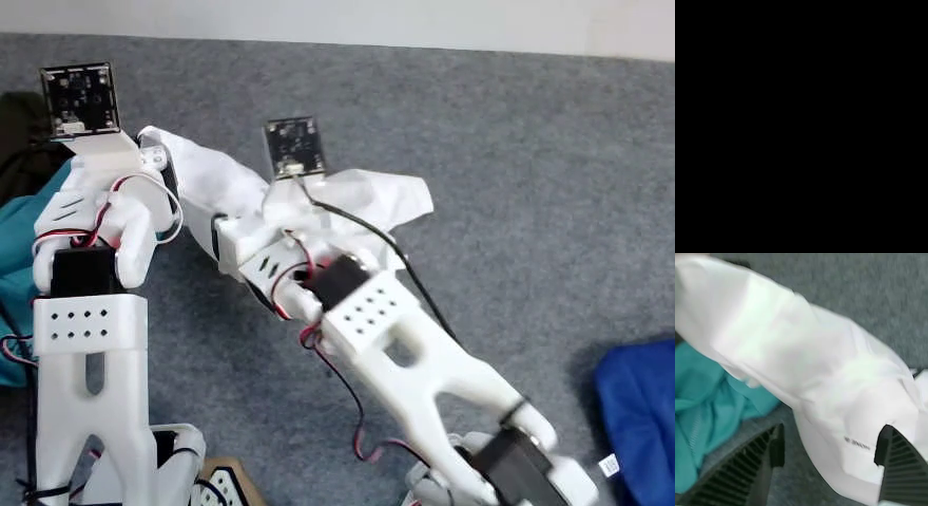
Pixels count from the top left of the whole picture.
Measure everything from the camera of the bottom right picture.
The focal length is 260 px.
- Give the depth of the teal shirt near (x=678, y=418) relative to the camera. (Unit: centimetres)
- Depth: 28.9 cm.
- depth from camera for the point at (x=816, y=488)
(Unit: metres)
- That's 0.232 m.
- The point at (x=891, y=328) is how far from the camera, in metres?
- About 0.271 m from the camera.
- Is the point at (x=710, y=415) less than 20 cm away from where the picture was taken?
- No
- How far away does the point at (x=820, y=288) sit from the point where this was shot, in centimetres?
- The depth is 34.0 cm.
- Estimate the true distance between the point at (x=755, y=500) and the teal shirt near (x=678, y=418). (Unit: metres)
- They're about 0.229 m apart.
